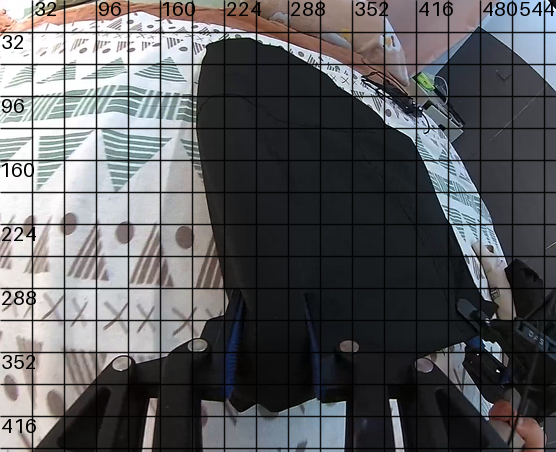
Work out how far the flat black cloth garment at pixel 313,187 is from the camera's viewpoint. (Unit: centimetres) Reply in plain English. I'd estimate 19.7 cm.
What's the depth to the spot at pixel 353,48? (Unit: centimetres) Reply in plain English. 62.6 cm, roughly.
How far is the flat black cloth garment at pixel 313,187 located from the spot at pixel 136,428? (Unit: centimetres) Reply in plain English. ~18.8 cm
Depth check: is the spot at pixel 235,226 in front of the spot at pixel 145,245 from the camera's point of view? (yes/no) yes
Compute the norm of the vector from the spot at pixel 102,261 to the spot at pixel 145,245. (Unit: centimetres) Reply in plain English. ~3.3 cm
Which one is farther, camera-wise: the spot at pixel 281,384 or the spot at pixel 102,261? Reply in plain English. The spot at pixel 102,261 is the more distant one.
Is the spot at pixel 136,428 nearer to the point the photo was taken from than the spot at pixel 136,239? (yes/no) yes
